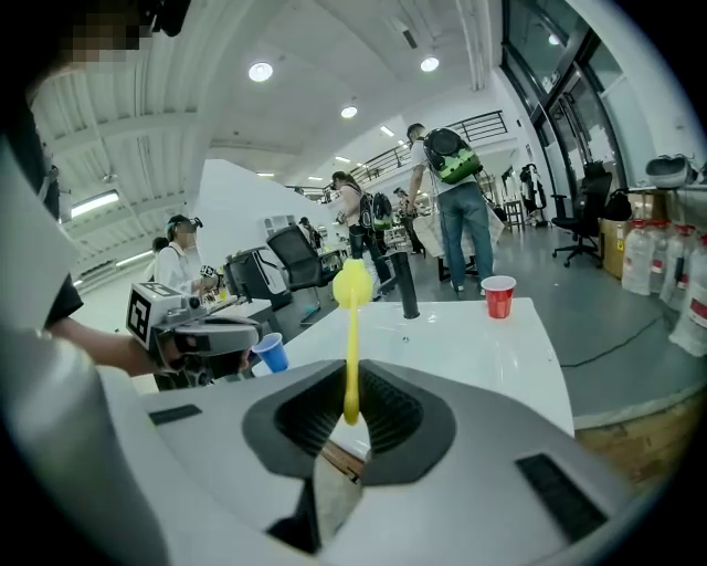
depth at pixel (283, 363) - 1.2 feet
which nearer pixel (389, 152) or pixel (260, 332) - pixel (260, 332)
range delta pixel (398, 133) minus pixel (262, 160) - 2.0 feet
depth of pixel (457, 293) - 4.8 feet
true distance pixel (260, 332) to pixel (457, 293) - 5.6 feet
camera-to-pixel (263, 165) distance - 12.1 feet
